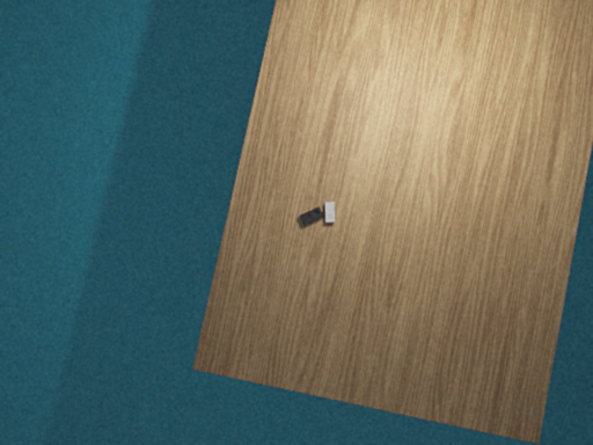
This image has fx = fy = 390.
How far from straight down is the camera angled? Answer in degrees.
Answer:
Around 3 degrees.
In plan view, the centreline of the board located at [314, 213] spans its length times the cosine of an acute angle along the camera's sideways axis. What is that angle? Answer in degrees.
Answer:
Around 25 degrees.
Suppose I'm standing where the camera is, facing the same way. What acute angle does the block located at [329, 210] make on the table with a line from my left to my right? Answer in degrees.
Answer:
Around 88 degrees.
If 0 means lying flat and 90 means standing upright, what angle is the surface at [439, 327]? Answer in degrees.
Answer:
Around 0 degrees.
